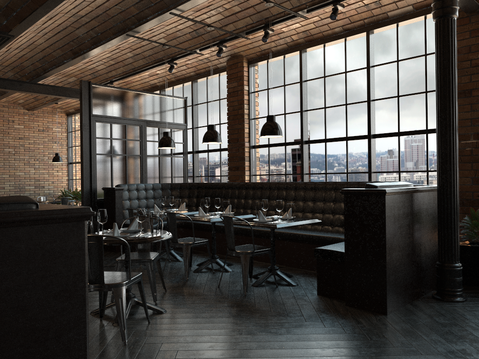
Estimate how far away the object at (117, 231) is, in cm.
378.2
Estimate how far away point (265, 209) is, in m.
5.185
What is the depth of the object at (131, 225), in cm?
422.8
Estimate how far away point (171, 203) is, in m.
6.535
